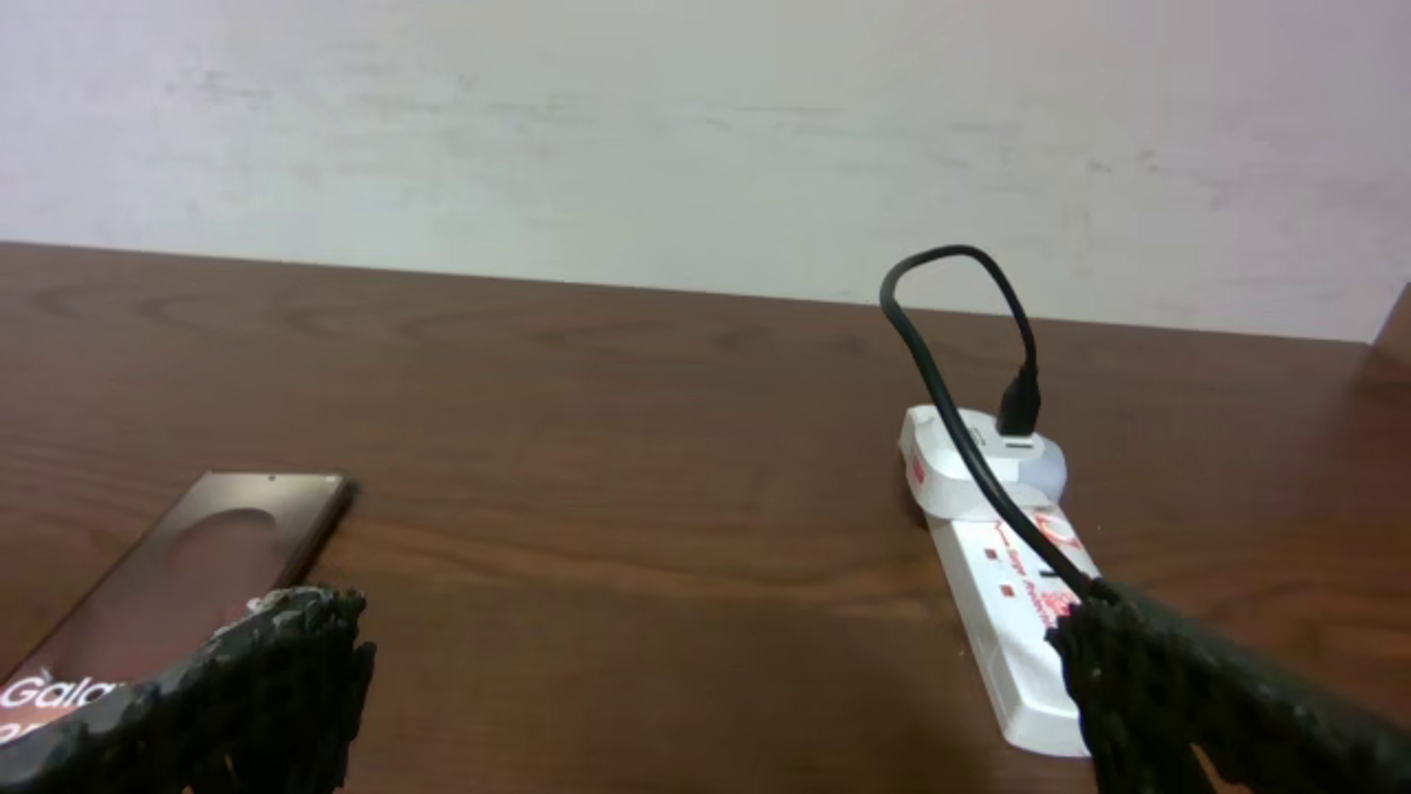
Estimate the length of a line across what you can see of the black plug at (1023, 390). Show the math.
Actual size ≈ 3.5 cm
Opposite edges: (1012, 435), (1030, 365)
Size in pixels = √((1030 - 1012)² + (435 - 365)²) = 72 px
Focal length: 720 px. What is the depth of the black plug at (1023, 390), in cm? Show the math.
Distance = focal length × actual size / size in pixels = 720 × 3.5 / 72 = 35.0 cm
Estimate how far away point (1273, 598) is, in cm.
33.3
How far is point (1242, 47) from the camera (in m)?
0.505
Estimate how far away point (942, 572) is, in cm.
34.4
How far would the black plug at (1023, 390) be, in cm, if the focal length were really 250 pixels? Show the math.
Distance = focal length × actual size / size in pixels = 250 × 3.5 / 72 = 12.2 cm
